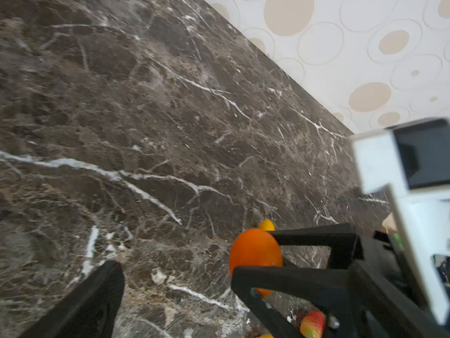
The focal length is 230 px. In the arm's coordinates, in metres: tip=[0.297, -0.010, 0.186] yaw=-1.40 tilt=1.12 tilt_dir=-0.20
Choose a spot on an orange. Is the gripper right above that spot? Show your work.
Orange: at (254, 250)
Where the gripper would land: (117, 282)
Error right in the picture ≈ 0.058 m
Error up in the picture ≈ 0.017 m
Picture right, in the arm's axes = (cos(yaw), sin(yaw)) = (cos(-1.40), sin(-1.40)) = (0.170, -0.985)
Picture up, in the arm's axes = (-sin(yaw), cos(yaw)) = (0.985, 0.170)
Move = error right × picture right + error up × picture up = 0.058 × (0.170, -0.985) + 0.017 × (0.985, 0.170) = (0.027, -0.054) m
Target = tip + move = (0.297, -0.010) + (0.027, -0.054) = (0.324, -0.064) m
Distance to move = √(0.027² + (-0.054)²) = 0.060 m
Lined up (within 0.02 m)? 0.060 ≥ 0.02, so no
